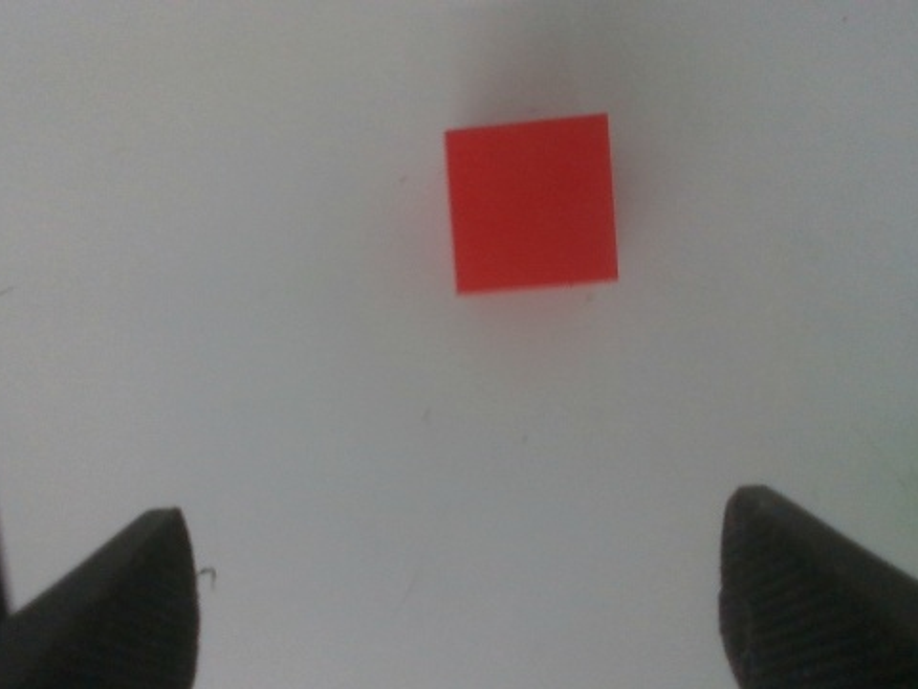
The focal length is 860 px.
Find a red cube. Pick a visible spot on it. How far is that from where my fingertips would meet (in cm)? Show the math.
Where the fingertips would meet: at (464, 569), depth ≈ 11.9 cm
Red cube: at (532, 190), depth ≈ 24.6 cm
Ahead = object depth − fingertip depth = 24.6 − 11.9 = 12.7 cm
Right of the fingertips ≈ 2.4 cm
Down from the fingertips ≈ -7.5 cm
Total distance = √(ahead² + right² + down²) = √(12.7² + 2.4² + (-7.5)²) = 14.9 cm
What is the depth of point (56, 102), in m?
0.313
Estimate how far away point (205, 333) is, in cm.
31.4
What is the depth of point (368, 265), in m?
0.310
